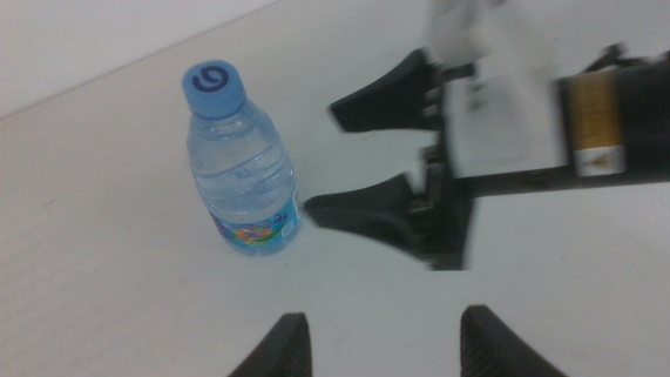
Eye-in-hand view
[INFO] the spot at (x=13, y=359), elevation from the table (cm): 0
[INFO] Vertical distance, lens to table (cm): 36
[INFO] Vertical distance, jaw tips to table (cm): 25
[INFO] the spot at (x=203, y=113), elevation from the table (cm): 15
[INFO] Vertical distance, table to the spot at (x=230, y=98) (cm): 15
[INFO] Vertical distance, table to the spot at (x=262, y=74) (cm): 0
